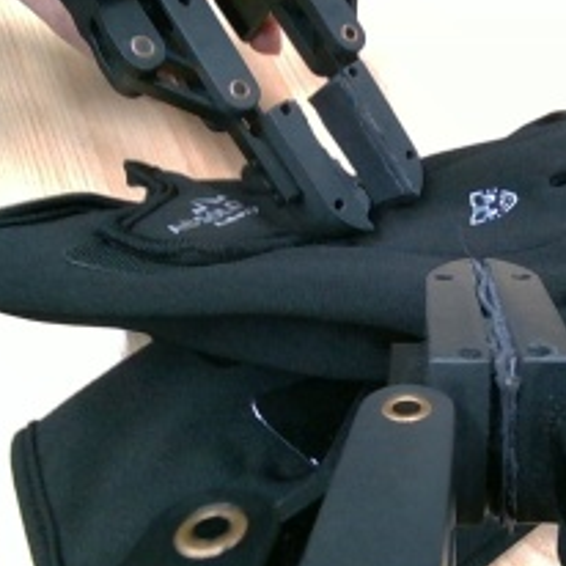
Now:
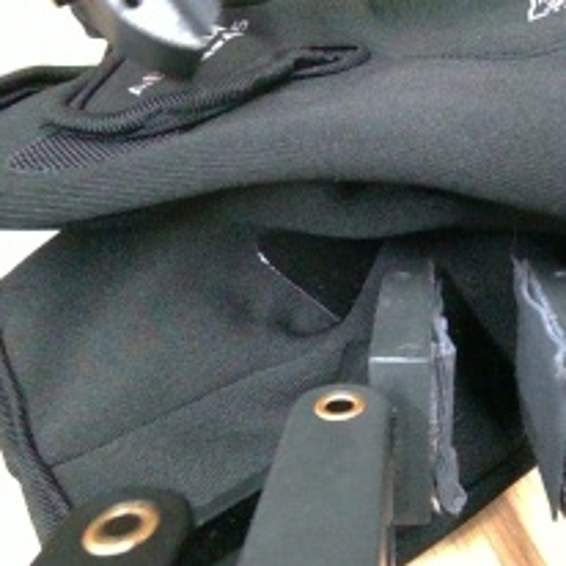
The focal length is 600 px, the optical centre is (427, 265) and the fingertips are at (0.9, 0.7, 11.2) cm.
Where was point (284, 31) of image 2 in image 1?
[282, 220]
